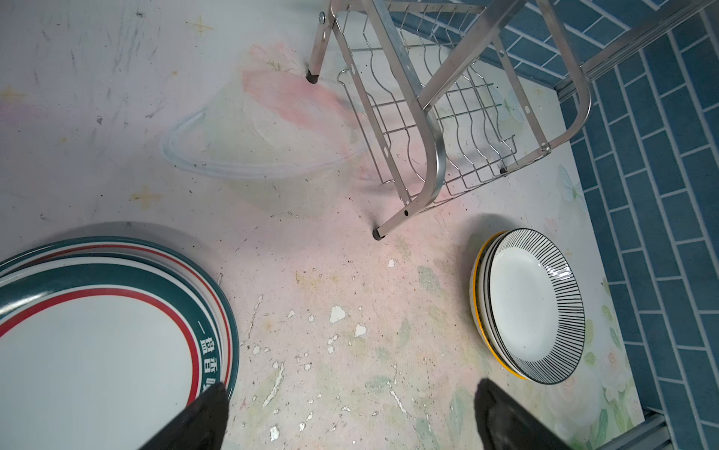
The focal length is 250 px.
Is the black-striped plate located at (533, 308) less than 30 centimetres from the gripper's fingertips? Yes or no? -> No
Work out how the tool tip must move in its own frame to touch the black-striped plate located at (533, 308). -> 28.7 centimetres to the right, 17.9 centimetres down, 24.6 centimetres forward
